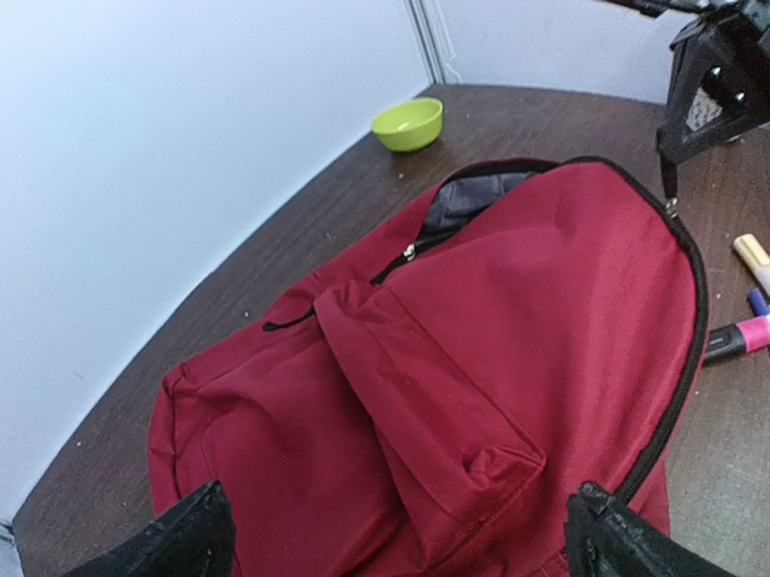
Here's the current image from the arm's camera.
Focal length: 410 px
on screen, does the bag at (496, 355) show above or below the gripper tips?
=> The bag at (496, 355) appears above the gripper tips in the picture.
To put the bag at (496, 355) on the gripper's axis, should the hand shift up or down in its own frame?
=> Shift down.
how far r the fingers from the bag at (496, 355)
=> 14.2 cm away.
